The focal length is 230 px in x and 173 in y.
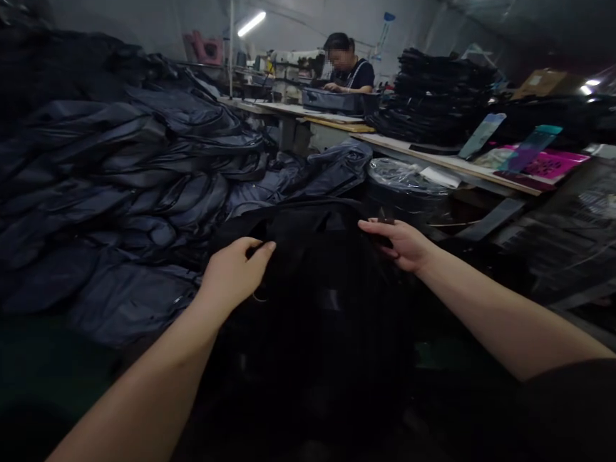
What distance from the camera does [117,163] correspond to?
98.7cm

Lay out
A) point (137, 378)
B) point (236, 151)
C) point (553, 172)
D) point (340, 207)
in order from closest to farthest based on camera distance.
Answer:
point (137, 378)
point (340, 207)
point (553, 172)
point (236, 151)

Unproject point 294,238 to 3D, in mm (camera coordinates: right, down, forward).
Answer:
(-20, 13, 331)

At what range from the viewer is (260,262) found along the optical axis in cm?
28.1

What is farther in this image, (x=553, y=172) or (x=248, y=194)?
(x=248, y=194)

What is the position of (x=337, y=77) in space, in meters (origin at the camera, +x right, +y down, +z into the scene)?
(0.224, -1.564, 1.682)

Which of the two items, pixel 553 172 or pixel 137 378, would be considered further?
pixel 553 172

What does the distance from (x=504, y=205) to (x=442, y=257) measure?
2.560 ft

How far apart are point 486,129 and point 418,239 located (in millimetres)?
874

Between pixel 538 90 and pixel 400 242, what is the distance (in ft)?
10.024

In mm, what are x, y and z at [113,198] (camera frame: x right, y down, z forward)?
(-898, -197, 1025)

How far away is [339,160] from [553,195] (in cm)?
119.3

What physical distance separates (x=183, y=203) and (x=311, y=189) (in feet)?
1.955

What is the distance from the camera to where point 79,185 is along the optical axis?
101.4 cm

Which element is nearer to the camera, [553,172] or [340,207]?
[340,207]

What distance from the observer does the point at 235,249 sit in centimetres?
27.8

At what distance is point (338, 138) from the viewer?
1187 millimetres

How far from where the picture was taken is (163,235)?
99.8cm

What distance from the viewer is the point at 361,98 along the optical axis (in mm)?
1222

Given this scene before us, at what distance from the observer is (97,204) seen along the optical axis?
3.335ft

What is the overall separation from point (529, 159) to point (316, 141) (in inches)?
39.01

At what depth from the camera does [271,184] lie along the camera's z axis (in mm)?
1267

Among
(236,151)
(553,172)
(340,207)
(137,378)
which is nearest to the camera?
(137,378)
